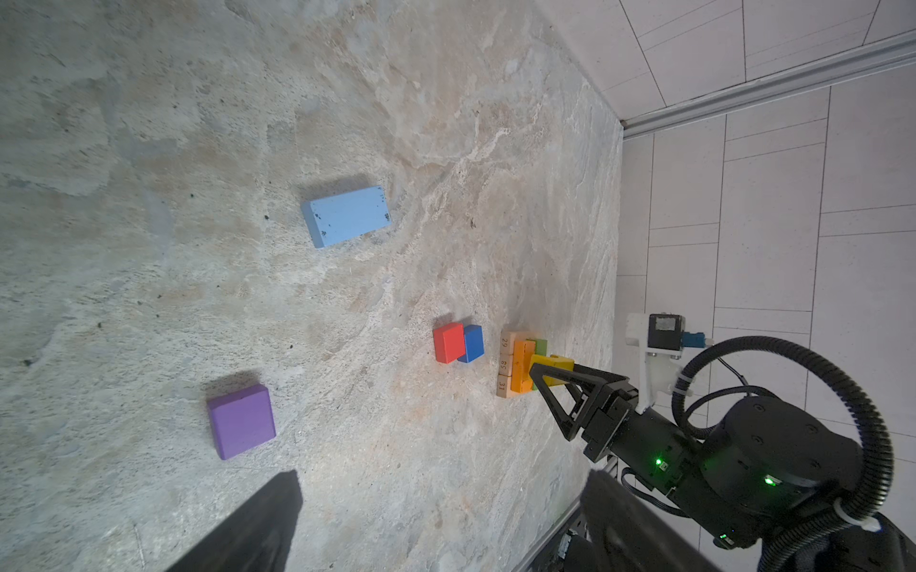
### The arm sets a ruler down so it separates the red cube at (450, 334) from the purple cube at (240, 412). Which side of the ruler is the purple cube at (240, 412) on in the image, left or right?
left

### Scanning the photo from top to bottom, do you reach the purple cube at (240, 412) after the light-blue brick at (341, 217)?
yes

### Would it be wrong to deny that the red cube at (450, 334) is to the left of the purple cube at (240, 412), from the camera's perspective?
no

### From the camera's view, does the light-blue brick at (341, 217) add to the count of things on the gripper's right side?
no

